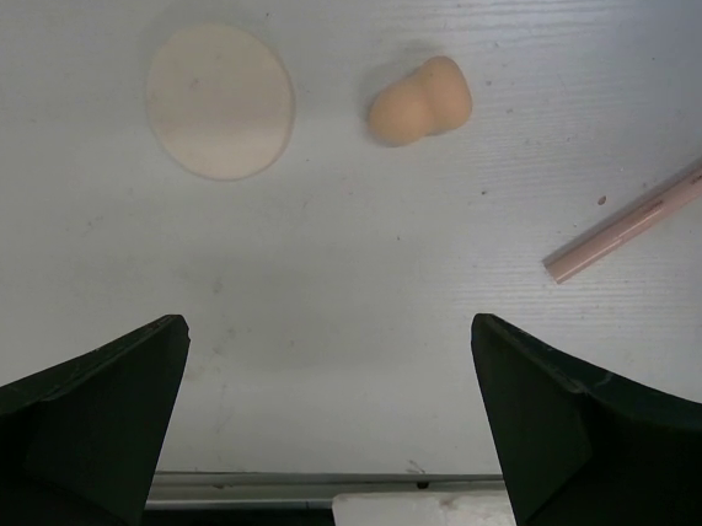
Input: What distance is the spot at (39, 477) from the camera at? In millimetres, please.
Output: 79 millimetres.
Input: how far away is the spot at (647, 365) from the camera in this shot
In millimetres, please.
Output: 322 millimetres.
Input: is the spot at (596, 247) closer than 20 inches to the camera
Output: Yes.
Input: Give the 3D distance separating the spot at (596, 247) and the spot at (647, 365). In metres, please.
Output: 0.095 metres.
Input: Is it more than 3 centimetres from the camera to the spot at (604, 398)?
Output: Yes.
